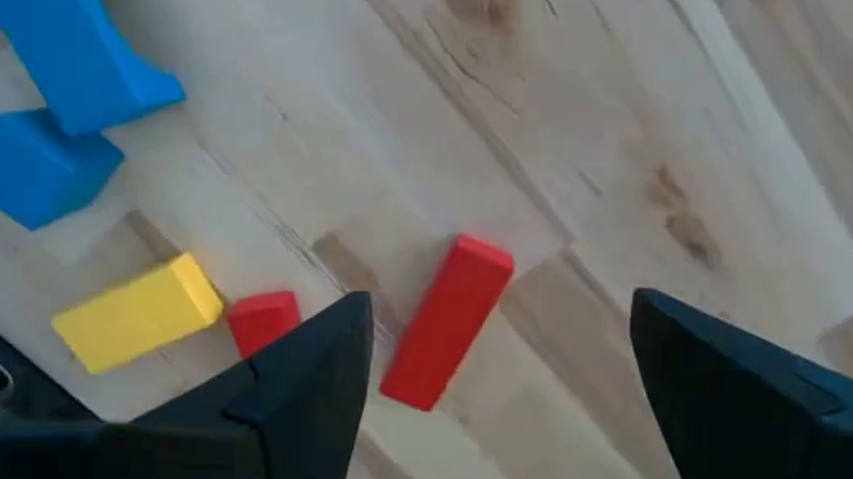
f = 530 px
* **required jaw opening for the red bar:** 2.7 cm.
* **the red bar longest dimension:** 7.9 cm.
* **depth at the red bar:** 21.6 cm.
